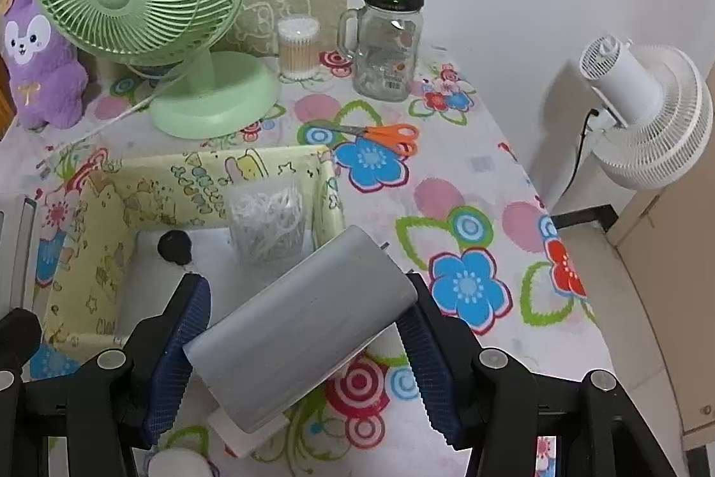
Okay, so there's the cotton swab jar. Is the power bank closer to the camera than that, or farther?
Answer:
Closer
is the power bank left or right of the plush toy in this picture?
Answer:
Right
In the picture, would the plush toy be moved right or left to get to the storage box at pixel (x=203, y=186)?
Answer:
Right
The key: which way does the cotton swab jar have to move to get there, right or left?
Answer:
Left
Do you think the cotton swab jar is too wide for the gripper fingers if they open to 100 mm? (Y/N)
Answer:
N
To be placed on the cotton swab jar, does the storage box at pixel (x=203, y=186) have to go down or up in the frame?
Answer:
Up
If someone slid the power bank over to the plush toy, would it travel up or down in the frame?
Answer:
Up
